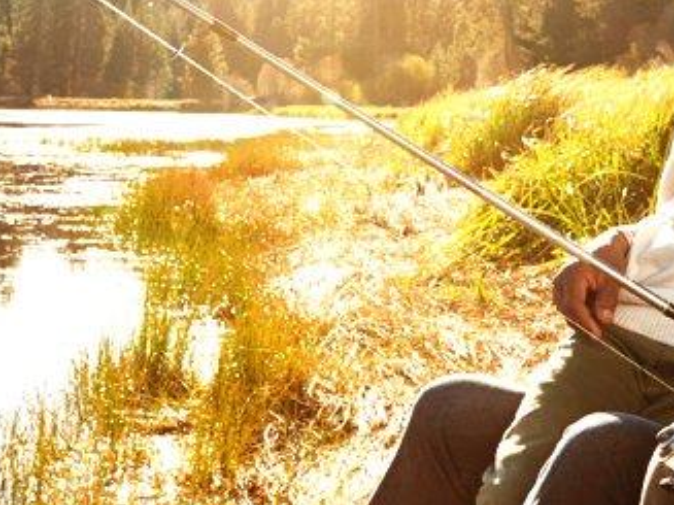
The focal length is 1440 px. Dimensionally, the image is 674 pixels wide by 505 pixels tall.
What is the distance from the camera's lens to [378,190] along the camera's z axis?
12.0m

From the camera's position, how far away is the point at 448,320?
234 inches

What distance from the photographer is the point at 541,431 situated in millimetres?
2329

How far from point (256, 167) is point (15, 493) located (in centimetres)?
1306

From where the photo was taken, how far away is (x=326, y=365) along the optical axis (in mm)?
5670

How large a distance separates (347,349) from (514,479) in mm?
3615

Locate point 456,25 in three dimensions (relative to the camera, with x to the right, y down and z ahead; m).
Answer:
(4.79, -9.04, 58.28)

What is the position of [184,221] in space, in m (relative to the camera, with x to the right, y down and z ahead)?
(-1.09, -0.21, 10.30)

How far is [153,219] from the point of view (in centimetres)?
1110

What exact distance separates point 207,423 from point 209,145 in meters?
20.0

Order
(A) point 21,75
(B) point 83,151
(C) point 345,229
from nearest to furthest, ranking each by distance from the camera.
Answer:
(C) point 345,229 < (B) point 83,151 < (A) point 21,75

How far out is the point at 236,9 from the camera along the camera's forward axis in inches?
2783

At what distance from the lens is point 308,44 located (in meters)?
65.8

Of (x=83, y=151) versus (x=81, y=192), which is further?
(x=83, y=151)

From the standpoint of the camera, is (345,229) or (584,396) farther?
(345,229)

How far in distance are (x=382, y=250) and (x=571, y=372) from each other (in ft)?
20.3

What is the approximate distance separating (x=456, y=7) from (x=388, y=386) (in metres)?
57.7

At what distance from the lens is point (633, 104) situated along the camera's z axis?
25.8ft

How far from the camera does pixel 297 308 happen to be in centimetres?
692

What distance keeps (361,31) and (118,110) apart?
1161 cm

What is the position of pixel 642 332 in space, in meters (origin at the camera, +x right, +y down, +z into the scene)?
(0.53, 0.14, 2.47)

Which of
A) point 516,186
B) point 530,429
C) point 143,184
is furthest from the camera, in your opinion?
point 143,184

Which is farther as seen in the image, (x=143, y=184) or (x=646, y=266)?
(x=143, y=184)
